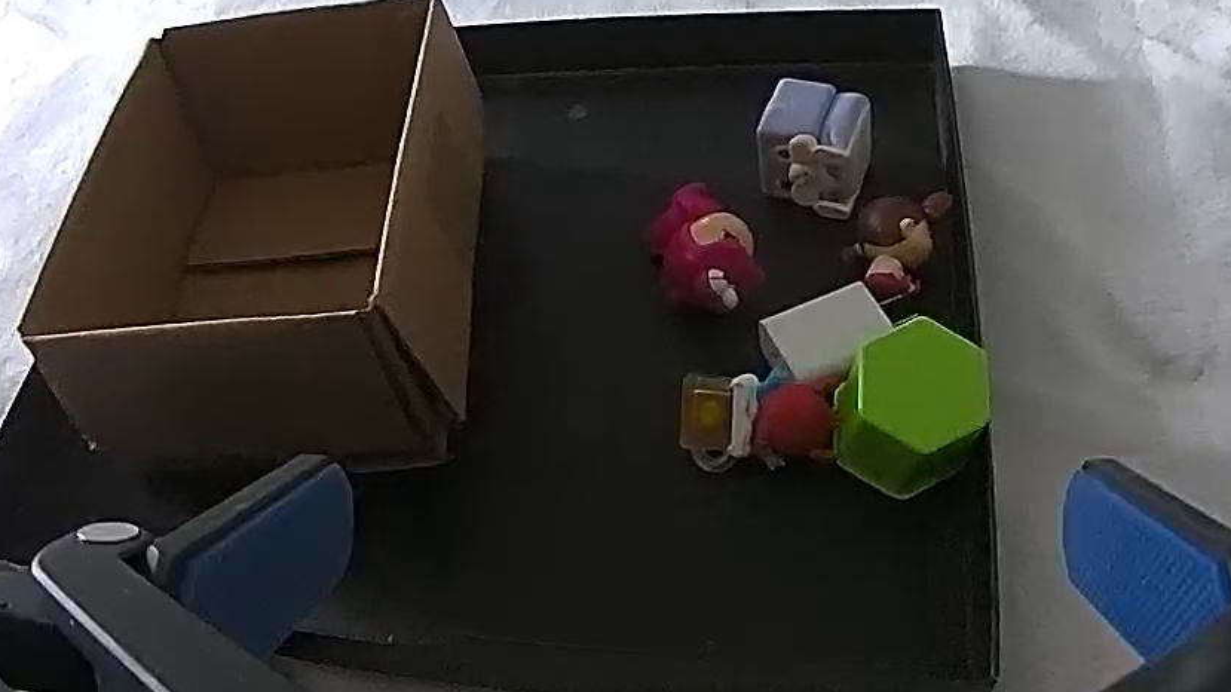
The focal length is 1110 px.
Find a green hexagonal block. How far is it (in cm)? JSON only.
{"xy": [916, 406], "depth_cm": 36.1}
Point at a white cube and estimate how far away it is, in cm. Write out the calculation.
Position in the image: (824, 328)
Edge pixels: (768, 360), (885, 313)
Size in pixels = √((885 − 768)² + (360 − 313)²) = 126 px
Physical size ≈ 5.1 cm
Depth = focal length × physical size ÷ size in pixels = 1110 × 5.1 ÷ 126 = 44.9 cm
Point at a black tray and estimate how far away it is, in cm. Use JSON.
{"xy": [616, 603], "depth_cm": 37.0}
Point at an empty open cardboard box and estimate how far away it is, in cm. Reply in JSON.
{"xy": [275, 247], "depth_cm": 50.3}
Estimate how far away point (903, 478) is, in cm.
37.2
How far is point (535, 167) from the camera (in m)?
0.541
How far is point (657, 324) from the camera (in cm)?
46.1
